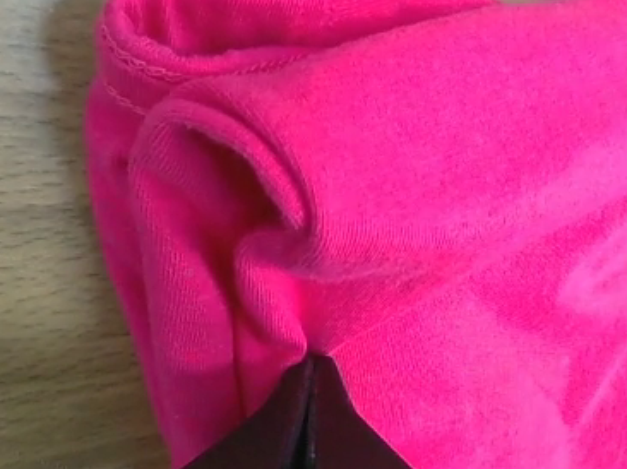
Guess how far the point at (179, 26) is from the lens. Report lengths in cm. Depth: 11.9 cm.
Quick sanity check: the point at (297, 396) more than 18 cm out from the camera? No
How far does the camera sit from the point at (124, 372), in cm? Looks like 13.4 cm.
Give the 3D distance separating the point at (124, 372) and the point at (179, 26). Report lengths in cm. roughly 6.7 cm
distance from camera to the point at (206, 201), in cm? Roughly 12.0 cm.
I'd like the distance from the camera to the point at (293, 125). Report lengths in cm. Depth: 11.1 cm.
